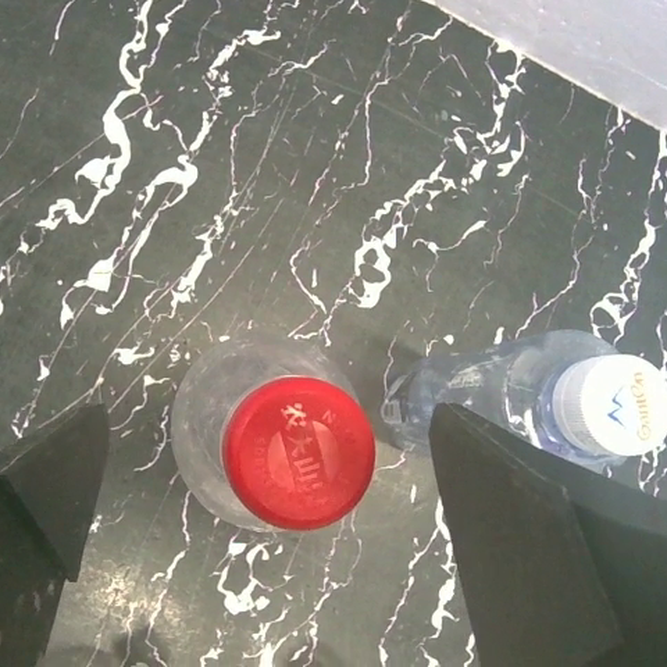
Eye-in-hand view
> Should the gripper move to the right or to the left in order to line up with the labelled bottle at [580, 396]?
right
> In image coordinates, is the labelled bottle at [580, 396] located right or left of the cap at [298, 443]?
right
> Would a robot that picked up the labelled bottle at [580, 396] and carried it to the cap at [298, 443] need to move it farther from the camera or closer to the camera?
closer
